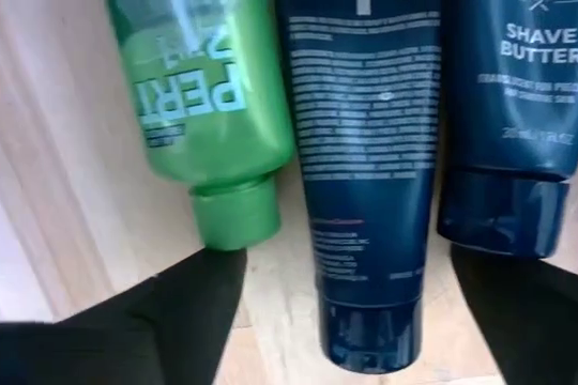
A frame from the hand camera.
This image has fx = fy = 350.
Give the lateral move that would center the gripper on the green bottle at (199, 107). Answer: left: 1.5in
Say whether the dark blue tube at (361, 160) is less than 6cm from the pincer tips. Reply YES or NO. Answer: YES
